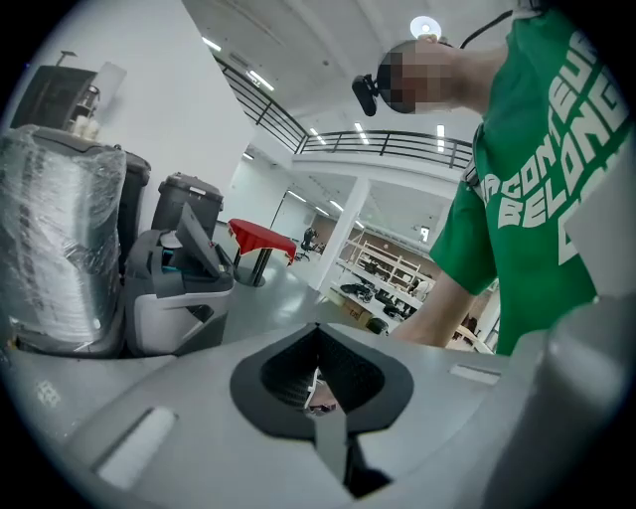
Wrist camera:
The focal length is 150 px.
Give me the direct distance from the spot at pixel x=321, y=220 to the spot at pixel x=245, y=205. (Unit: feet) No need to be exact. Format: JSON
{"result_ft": 11}

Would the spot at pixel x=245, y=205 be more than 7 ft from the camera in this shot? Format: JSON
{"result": true}

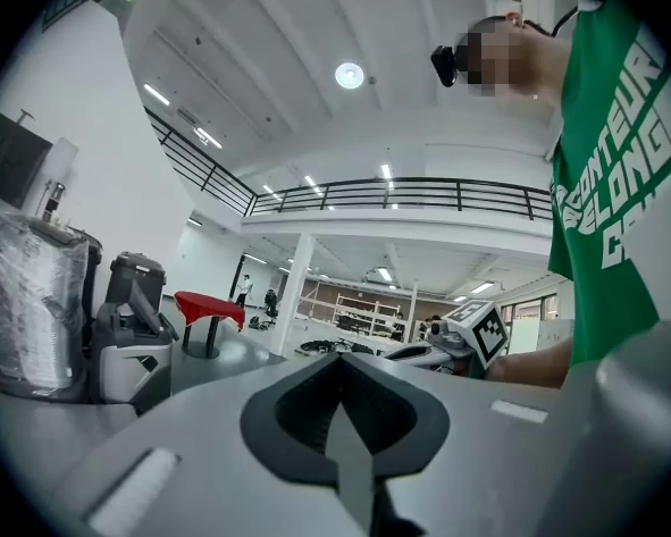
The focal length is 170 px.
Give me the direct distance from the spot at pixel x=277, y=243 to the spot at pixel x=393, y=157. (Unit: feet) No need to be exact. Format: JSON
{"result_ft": 15}

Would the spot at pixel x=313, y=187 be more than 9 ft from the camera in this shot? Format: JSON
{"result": true}

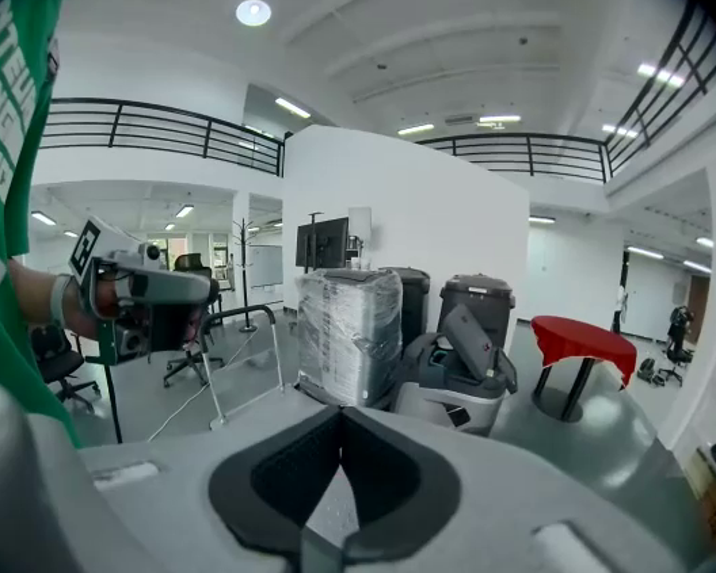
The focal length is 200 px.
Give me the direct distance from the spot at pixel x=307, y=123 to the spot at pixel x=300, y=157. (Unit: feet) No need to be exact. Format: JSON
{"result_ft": 11}

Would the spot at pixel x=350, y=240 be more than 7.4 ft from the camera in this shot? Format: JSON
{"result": false}

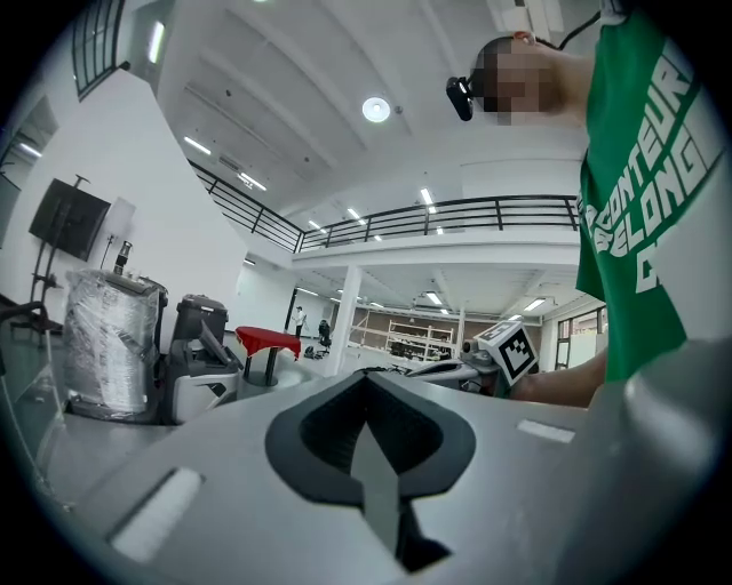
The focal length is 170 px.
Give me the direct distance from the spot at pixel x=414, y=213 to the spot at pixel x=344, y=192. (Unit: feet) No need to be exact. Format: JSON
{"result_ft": 12}

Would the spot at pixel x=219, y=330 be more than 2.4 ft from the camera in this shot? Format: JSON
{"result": true}

